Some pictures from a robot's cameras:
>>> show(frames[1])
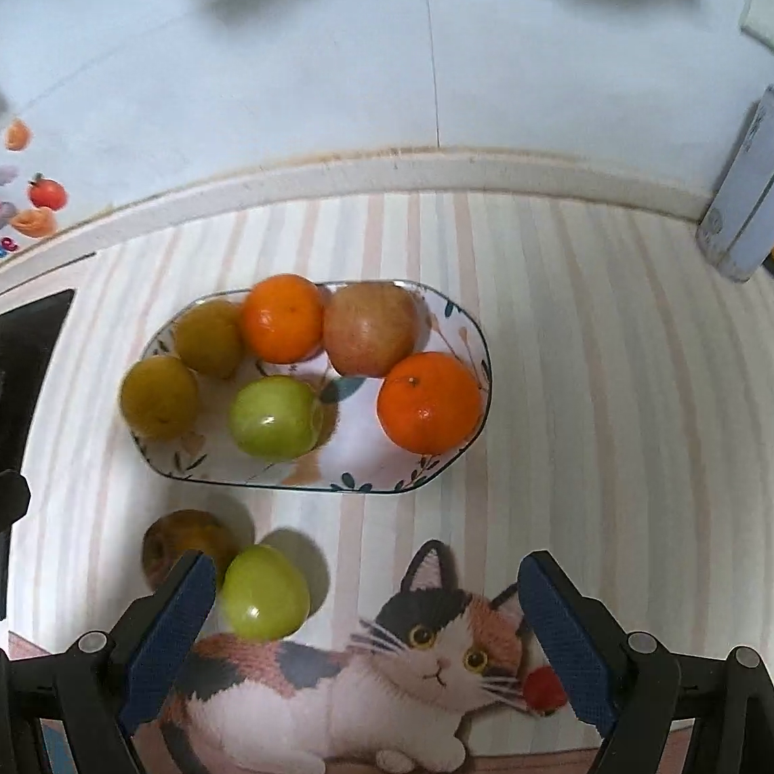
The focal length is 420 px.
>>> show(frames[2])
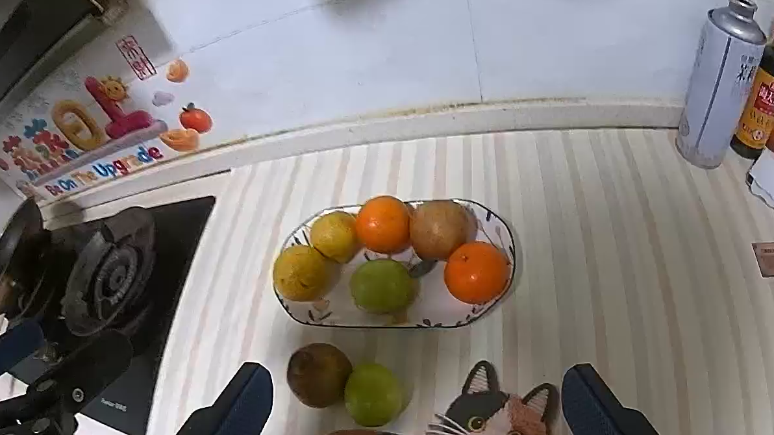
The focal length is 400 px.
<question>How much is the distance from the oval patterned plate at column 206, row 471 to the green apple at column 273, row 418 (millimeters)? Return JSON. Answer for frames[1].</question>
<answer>{"answer_mm": 76}</answer>
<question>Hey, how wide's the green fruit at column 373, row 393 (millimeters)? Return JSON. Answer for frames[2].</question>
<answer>{"answer_mm": 59}</answer>
